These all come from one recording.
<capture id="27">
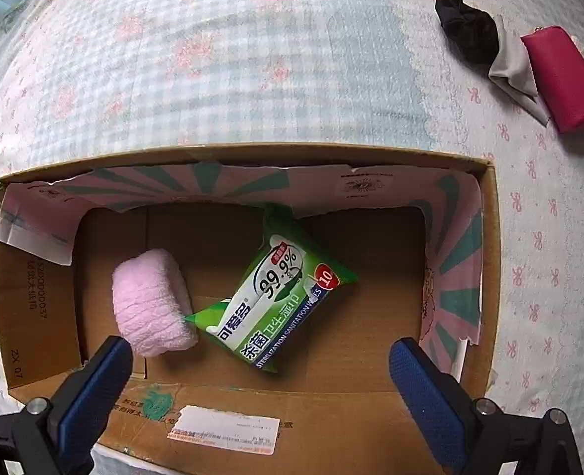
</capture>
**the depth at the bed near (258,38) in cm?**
About 23.8 centimetres.

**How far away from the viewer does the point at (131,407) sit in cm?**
About 17.0 centimetres.

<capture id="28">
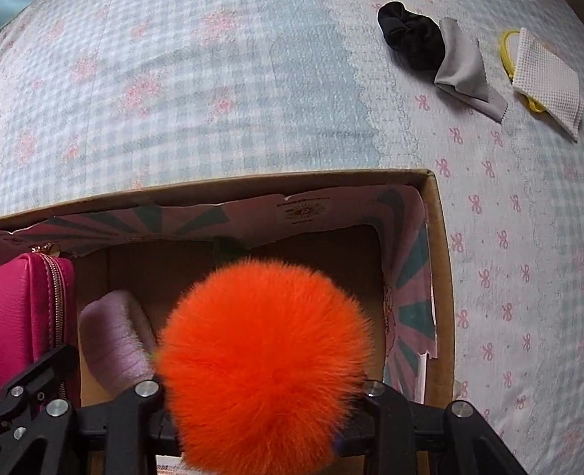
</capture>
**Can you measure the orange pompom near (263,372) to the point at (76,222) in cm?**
About 15.4 centimetres.

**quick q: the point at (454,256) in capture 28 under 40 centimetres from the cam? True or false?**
True.

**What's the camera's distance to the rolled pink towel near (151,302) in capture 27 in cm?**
About 19.2 centimetres.

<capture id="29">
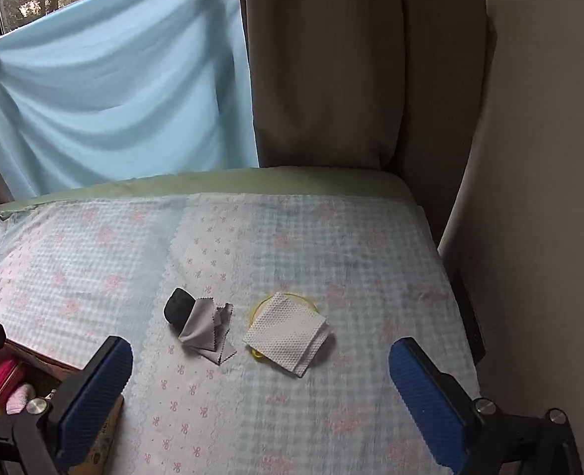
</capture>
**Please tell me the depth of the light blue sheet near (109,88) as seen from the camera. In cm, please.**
About 81.1 centimetres.

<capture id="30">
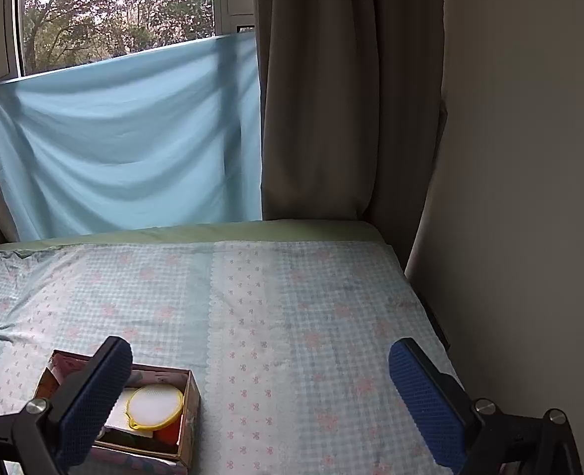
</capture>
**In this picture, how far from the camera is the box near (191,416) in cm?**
About 44.9 centimetres.

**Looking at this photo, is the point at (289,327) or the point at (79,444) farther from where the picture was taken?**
The point at (289,327).

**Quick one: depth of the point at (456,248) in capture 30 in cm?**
About 83.7 centimetres.

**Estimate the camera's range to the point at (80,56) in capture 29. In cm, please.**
About 71.0 centimetres.

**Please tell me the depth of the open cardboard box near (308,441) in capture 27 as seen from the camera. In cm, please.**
About 15.2 centimetres.

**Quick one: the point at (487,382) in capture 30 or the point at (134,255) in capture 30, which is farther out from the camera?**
The point at (134,255) in capture 30.

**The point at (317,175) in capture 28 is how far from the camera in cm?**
About 12.9 centimetres.

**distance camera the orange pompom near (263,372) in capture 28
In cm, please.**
About 7.1 centimetres.

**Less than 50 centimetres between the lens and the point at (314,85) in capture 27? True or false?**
True.

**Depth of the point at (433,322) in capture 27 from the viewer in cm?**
About 18.0 centimetres.

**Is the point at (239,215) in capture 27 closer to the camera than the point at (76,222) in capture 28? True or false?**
False.

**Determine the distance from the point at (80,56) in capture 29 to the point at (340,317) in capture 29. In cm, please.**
About 110.4 centimetres.

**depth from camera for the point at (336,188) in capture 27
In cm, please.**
About 16.2 centimetres.

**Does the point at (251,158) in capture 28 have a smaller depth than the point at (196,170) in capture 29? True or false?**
True.

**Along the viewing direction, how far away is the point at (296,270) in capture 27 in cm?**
About 18.3 centimetres.

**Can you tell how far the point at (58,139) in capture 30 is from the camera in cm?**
About 93.7 centimetres.

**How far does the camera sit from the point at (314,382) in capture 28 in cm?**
About 7.1 centimetres.

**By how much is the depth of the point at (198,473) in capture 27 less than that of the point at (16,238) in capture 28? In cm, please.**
3.1 centimetres.

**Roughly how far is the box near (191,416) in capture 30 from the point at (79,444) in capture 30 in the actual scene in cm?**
About 47.9 centimetres.

